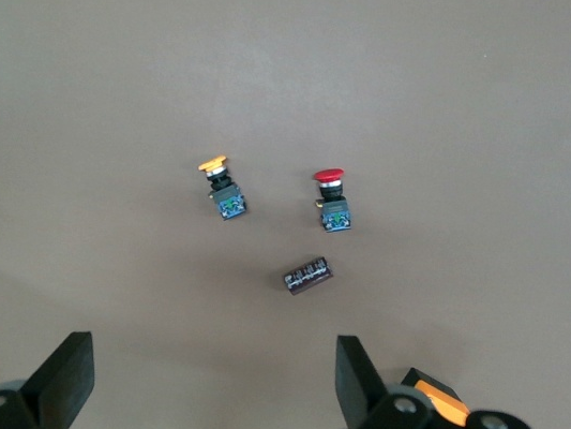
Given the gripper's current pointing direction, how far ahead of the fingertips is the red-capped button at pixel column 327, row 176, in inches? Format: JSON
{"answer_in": 14.9}
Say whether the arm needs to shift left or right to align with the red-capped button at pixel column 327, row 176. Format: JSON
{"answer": "right"}
